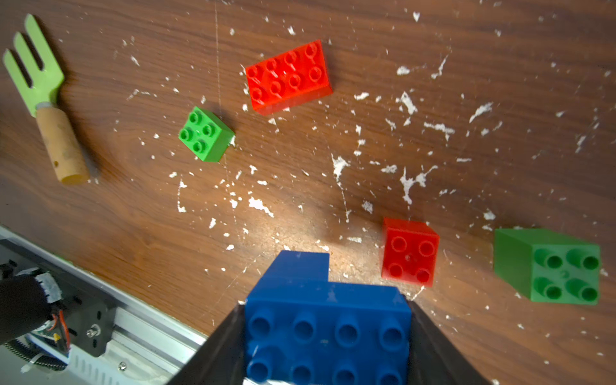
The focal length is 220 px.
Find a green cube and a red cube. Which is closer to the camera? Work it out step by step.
Green cube: pixel (205, 134), depth ≈ 18.2 cm
Red cube: pixel (410, 251), depth ≈ 13.5 cm
Compare the depths: 13.5 < 18.2
Closer to the camera: red cube
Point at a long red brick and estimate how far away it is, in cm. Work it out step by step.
Position in the image: (287, 76)
Endpoints: (249, 91), (327, 66)
Apparent span = sqrt((327 - 249)^2 + (91 - 66)^2) = 82 px
Actual span ≈ 6.2 cm
Depth = focal length * actual span / apparent span = 220 * 6.2 / 82 = 16.6 cm
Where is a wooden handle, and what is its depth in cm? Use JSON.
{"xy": [62, 146], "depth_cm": 22.0}
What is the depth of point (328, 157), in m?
0.181
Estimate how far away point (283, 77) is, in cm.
16.6
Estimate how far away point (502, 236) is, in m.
0.148
